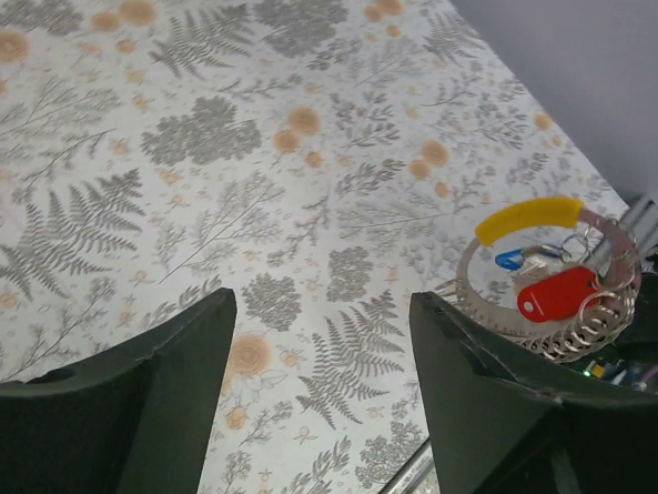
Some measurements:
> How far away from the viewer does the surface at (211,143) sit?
About 19.0 in.
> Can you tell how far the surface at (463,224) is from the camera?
I'd say 21.8 in.
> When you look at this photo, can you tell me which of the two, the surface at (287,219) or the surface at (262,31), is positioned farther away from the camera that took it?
the surface at (262,31)
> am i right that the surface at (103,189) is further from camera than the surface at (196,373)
yes
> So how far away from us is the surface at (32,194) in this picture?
Roughly 16.0 in.
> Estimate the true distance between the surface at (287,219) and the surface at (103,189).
My estimate is 7.4 in.
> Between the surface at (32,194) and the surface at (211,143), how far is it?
~7.1 in
